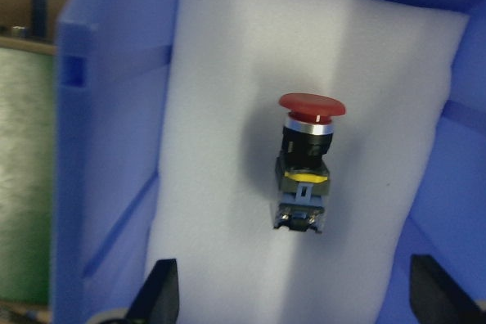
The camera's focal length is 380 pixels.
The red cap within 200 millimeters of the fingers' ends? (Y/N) Y.
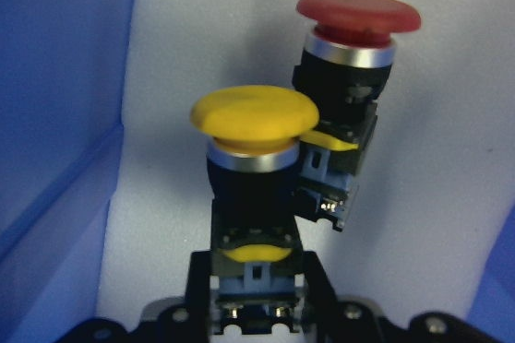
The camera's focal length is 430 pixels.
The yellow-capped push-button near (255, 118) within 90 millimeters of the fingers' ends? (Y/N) Y.
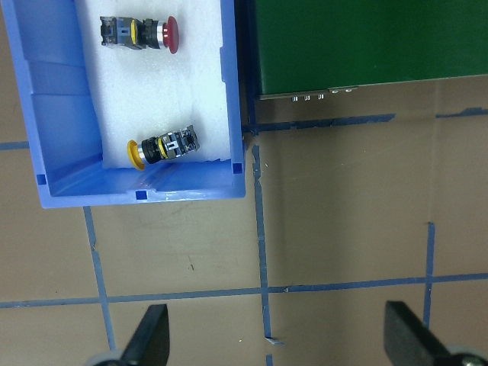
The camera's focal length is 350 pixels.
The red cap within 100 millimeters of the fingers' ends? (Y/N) N.
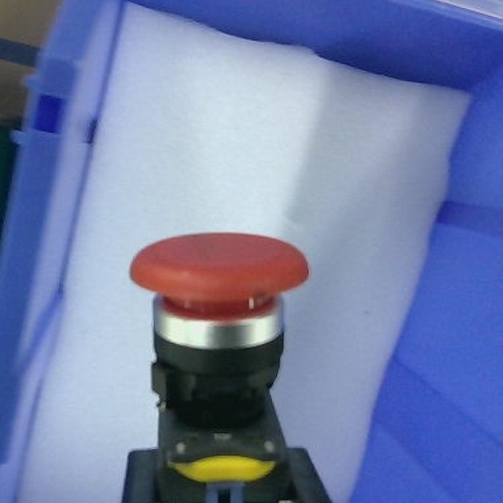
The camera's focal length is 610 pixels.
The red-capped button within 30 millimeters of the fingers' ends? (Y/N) N.
